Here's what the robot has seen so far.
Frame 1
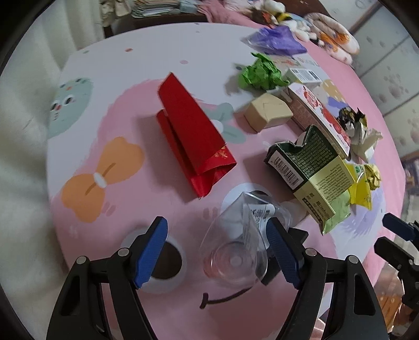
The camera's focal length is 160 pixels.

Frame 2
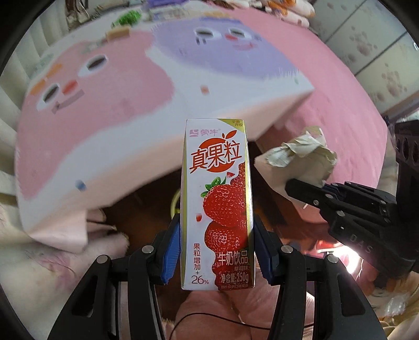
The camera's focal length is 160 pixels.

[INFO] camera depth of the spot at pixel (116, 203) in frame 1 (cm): 13.2
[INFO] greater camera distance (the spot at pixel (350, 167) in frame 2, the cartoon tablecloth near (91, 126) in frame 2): spot at pixel (350, 167) in frame 2
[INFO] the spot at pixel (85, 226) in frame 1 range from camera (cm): 11.8
